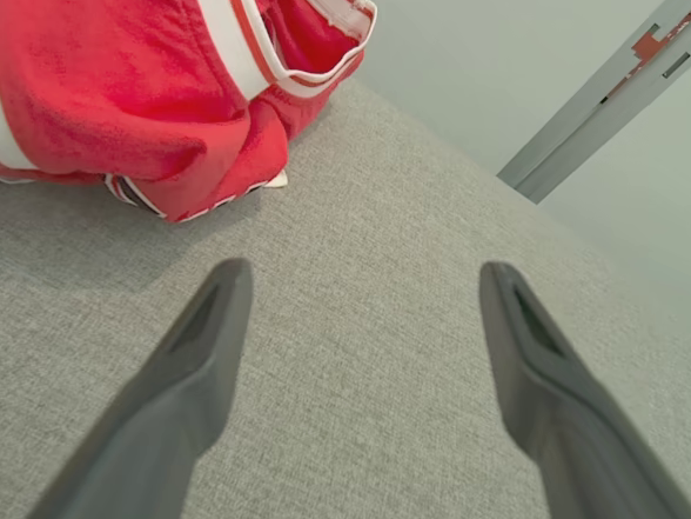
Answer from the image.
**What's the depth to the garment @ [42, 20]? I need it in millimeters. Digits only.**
149

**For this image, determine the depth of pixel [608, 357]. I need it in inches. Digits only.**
13.8

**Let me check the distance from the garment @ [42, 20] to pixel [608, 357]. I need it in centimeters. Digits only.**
33.9

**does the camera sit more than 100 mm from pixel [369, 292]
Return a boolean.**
True

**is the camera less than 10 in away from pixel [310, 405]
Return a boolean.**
True

